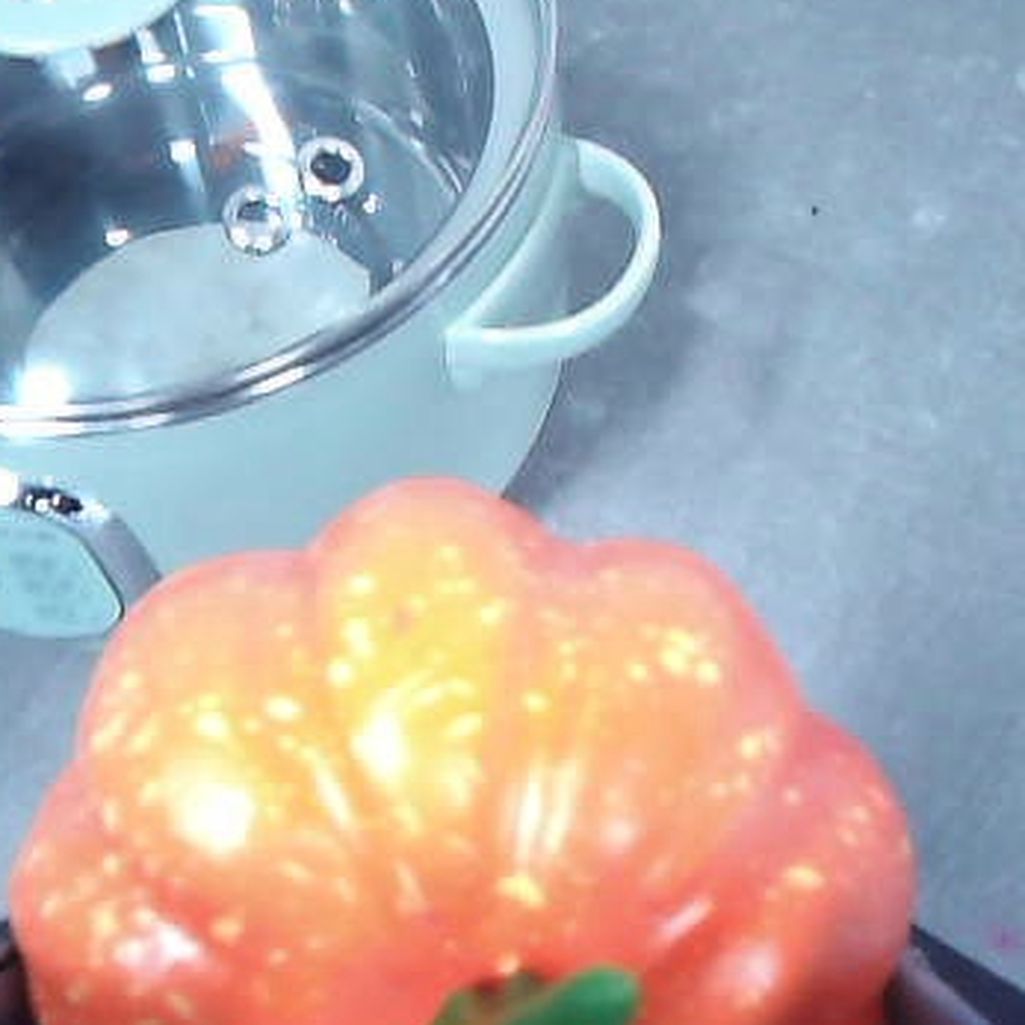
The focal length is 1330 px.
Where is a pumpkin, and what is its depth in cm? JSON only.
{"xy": [468, 940], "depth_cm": 9.5}
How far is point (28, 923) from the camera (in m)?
0.101
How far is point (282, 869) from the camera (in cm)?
9.4
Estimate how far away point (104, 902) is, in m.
0.098
